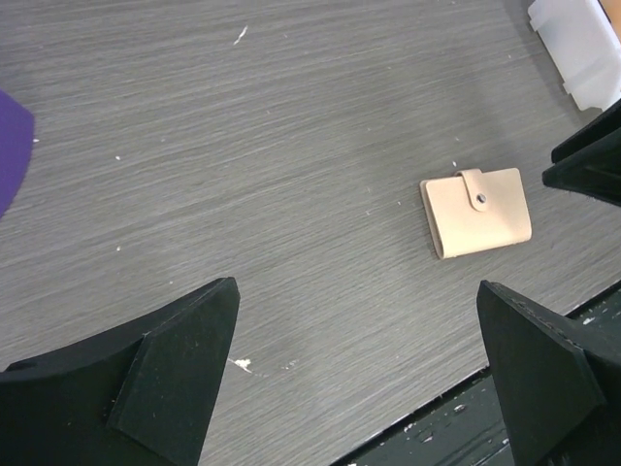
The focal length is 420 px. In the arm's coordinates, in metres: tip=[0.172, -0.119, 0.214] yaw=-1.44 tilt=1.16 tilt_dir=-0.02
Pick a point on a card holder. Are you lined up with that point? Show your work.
Card holder: pixel (473, 201)
Where the gripper would land if lowered vertically: (275, 321)
Gap right in the picture: about 0.181 m
Gap up in the picture: about 0.116 m
Picture right, in the arm's axes = (cos(yaw), sin(yaw)) = (cos(-1.44), sin(-1.44)) = (0.130, -0.991)
Picture up, in the arm's axes = (-sin(yaw), cos(yaw)) = (0.991, 0.130)
Move = gap right * picture right + gap up * picture up = 0.181 * (0.130, -0.991) + 0.116 * (0.991, 0.130) = (0.138, -0.164) m
Target = tip + move = (0.172, -0.119) + (0.138, -0.164) = (0.310, -0.283) m
Length of the move = sqrt(0.138^2 + (-0.164)^2) = 0.214 m
Lined up (within 0.02 m)? 0.214 >= 0.02, so no
